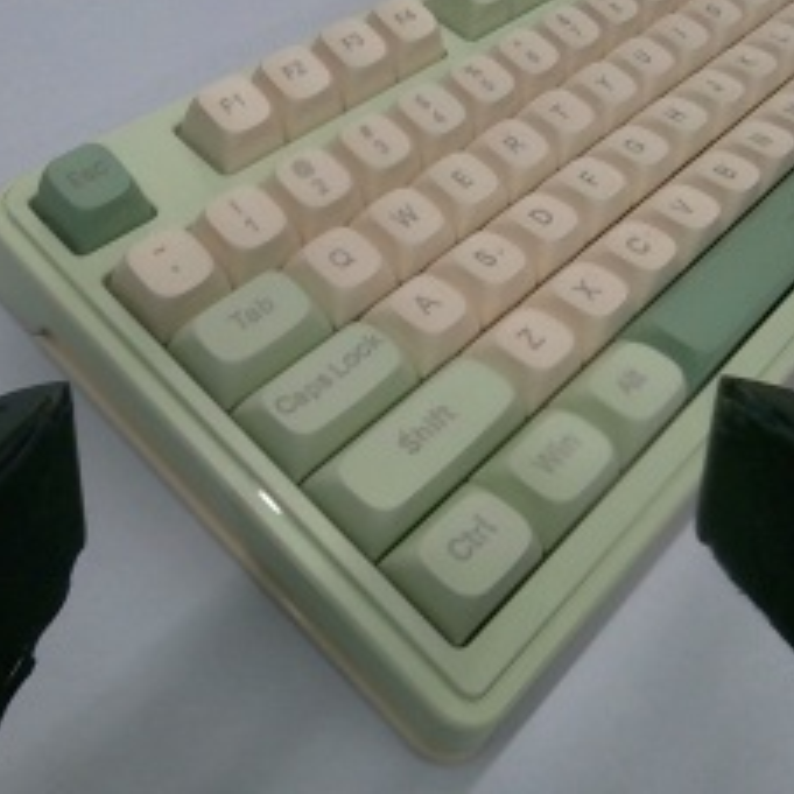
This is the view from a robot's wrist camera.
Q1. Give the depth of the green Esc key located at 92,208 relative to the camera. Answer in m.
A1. About 0.150 m.

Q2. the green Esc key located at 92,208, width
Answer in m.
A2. About 0.018 m.

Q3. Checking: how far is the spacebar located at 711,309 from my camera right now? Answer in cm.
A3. 15.5 cm, roughly.

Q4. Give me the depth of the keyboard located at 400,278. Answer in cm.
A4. It's about 15.8 cm away.

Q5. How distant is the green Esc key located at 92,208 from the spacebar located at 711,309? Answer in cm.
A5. Best guess: 12.7 cm.

